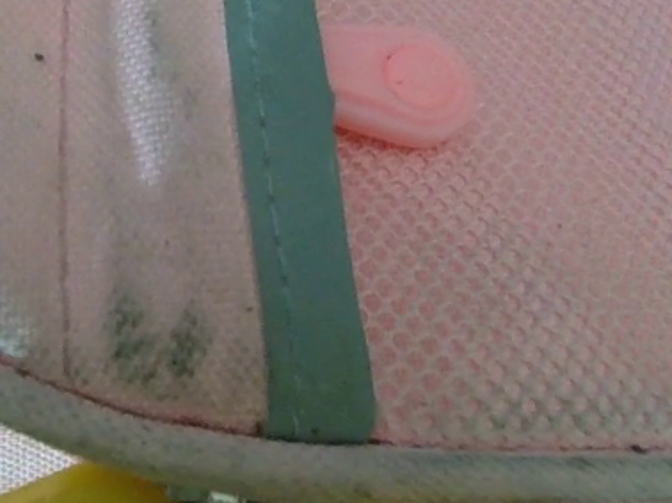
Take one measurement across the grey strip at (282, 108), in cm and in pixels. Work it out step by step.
True size: about 1.0 cm
Endpoints: (235, 113), (332, 104)
Apparent size = sqrt((332 - 235)^2 + (113 - 104)^2) = 97 px
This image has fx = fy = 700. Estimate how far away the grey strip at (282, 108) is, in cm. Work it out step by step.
Depth = focal length * true size / apparent size = 700 * 1.0 / 97 = 7.2 cm
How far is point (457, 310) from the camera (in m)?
0.070
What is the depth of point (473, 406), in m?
0.066
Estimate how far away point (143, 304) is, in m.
0.066
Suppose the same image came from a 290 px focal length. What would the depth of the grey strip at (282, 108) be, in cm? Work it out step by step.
Depth = focal length * true size / apparent size = 290 * 1.0 / 97 = 3.0 cm
